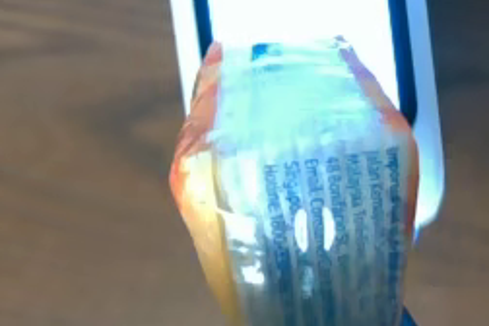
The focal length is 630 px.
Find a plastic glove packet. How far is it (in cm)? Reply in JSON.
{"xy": [295, 165], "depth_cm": 6.8}
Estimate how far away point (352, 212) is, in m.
0.07
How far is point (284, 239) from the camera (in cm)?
6.9
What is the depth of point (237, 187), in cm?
6.8
